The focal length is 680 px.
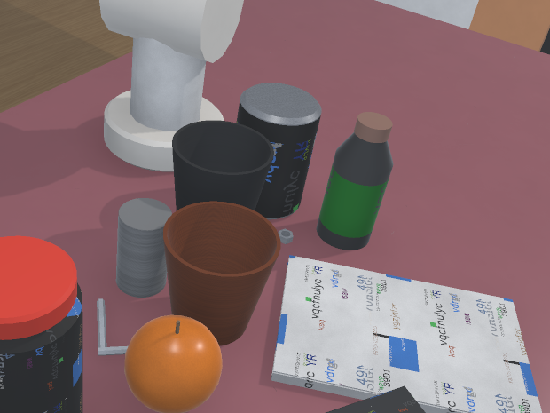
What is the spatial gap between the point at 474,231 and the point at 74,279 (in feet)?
1.495

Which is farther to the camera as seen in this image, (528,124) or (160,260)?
(528,124)

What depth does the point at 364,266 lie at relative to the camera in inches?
24.16

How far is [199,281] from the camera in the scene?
45.5 centimetres

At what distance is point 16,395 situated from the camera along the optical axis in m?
0.342

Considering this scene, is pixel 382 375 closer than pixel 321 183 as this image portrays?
Yes

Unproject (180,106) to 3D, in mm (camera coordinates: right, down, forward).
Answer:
(-94, -99, 667)

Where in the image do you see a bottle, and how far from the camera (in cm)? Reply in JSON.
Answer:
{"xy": [357, 184], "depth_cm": 58.6}

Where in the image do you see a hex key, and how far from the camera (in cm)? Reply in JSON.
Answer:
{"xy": [103, 333], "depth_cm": 49.1}

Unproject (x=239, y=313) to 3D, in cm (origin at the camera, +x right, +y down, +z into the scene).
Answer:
(-2.6, 7.7, 48.5)

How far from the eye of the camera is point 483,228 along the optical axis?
694 mm

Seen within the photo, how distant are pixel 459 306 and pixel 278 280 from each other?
153 millimetres

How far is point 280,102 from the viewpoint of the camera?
60.3 centimetres

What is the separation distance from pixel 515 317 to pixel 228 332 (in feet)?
0.814

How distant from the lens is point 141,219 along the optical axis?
0.503 m

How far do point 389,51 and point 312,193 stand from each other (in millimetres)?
433

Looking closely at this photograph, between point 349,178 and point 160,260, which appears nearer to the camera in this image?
point 160,260

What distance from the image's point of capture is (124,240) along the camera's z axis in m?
0.505

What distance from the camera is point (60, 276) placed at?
0.343 m

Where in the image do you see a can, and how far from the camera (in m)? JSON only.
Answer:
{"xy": [289, 139], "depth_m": 0.591}

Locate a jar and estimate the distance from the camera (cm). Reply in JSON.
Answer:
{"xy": [15, 338], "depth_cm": 32.2}
